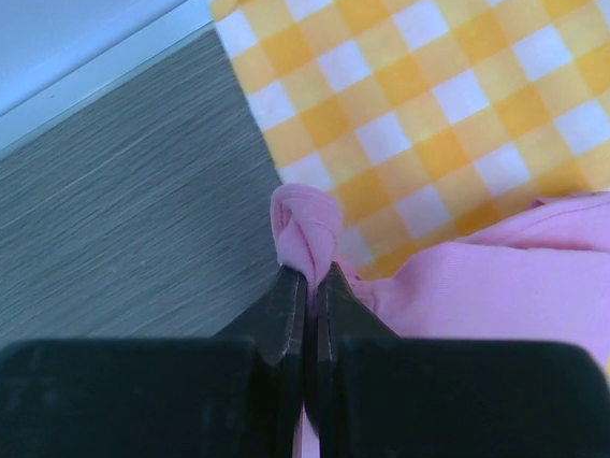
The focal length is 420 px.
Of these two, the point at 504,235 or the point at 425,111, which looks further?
the point at 425,111

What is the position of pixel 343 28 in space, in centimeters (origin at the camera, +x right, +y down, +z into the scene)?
(2.3, -12.3, 25.3)

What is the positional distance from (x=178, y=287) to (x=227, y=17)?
0.575 ft

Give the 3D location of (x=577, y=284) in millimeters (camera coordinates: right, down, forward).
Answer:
(144, 29, 216)

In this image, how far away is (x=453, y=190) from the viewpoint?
0.247 m

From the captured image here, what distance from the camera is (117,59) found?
27.7cm

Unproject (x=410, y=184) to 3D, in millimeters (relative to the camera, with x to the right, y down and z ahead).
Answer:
(64, -27, 250)

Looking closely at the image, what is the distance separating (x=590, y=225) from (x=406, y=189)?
10.0cm

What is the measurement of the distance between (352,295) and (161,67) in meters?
0.234

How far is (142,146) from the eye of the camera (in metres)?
0.278

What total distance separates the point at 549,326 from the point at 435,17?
18.8 cm

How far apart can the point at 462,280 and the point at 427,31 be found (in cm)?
14.9

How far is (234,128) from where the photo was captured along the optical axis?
26.9 cm

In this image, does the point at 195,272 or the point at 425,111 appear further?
the point at 195,272

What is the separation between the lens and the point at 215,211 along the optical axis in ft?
0.894

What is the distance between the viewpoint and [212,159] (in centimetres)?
27.2

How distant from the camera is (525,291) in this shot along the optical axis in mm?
216

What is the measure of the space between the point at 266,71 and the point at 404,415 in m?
0.257

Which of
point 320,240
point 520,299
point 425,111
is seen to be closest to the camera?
point 320,240

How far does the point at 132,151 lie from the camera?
0.279 metres

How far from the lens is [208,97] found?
10.66 inches

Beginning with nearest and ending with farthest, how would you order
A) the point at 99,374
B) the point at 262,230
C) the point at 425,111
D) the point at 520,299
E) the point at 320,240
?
the point at 99,374 → the point at 320,240 → the point at 520,299 → the point at 425,111 → the point at 262,230

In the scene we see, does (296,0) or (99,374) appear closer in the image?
(99,374)
